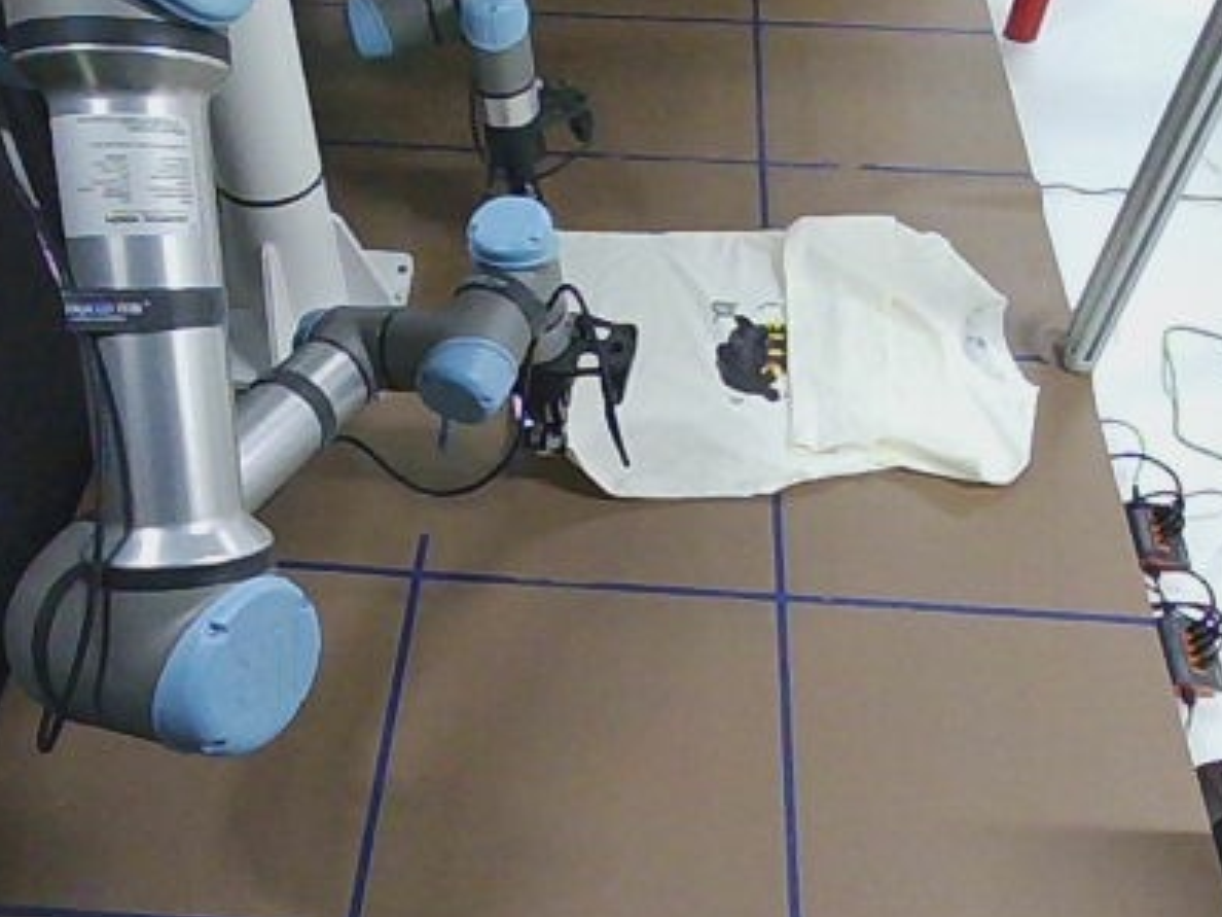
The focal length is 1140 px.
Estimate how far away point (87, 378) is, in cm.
65.8
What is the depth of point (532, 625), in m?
1.214
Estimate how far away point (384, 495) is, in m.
1.317
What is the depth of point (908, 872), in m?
1.058
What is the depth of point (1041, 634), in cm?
120.9
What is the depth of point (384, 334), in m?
0.990
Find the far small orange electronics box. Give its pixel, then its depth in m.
(1155, 526), 1.382 m
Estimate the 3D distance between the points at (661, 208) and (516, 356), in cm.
76.8
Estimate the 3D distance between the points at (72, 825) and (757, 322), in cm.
100.9
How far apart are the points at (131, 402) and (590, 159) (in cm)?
122.3
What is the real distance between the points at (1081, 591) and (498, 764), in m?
0.663
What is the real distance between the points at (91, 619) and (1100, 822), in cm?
91.0
